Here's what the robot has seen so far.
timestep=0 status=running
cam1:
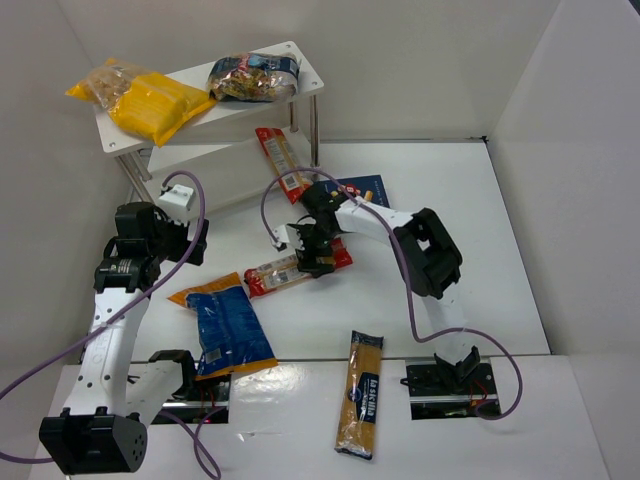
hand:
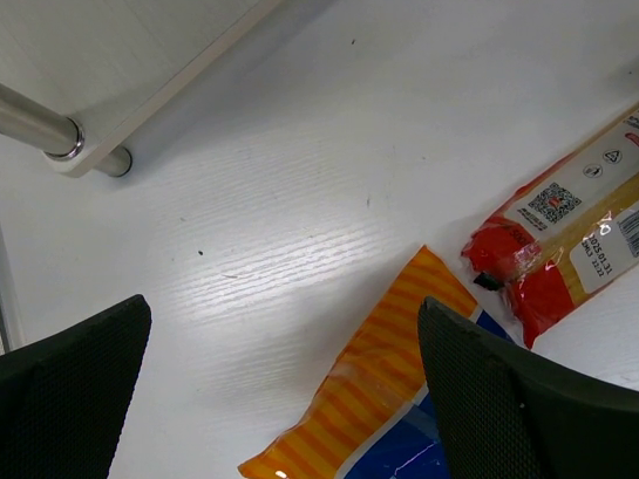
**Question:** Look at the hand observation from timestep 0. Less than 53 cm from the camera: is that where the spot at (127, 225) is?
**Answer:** Yes

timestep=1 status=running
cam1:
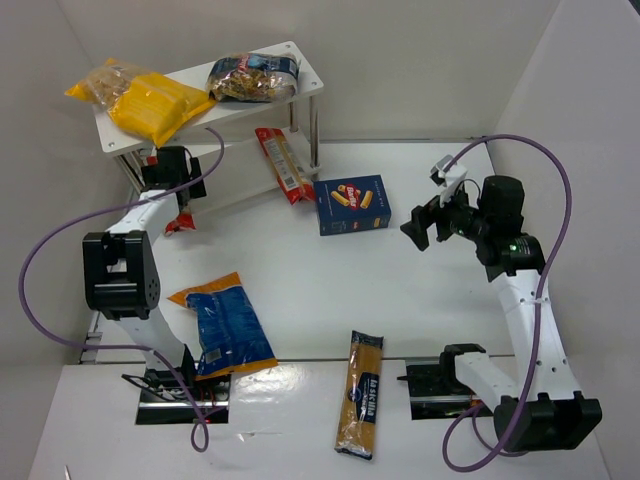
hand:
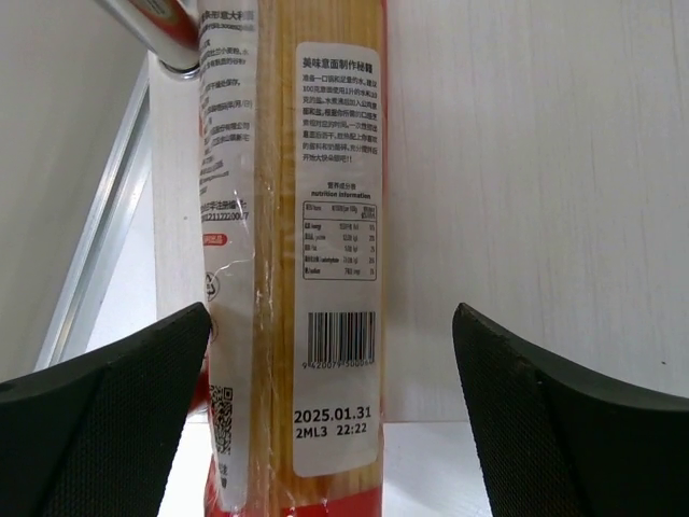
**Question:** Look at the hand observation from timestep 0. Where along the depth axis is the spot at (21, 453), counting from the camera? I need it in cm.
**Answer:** 8 cm

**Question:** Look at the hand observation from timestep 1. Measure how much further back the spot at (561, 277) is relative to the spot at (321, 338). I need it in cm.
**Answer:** 3 cm

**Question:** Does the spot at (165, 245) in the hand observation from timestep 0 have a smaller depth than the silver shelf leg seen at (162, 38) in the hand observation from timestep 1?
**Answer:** No

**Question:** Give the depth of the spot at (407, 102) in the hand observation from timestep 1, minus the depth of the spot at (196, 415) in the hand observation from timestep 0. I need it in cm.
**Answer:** -14 cm

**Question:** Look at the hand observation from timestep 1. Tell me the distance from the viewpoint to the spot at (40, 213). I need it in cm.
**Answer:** 29 cm

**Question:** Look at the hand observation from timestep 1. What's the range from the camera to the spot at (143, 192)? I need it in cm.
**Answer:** 28 cm

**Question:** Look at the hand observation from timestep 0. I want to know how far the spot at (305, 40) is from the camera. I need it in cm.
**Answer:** 35 cm

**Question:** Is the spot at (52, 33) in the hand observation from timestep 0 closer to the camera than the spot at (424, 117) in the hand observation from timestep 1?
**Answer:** No

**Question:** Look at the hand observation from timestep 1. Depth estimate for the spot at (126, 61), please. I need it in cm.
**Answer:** 31 cm

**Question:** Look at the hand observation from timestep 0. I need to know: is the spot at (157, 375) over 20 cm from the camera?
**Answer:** Yes

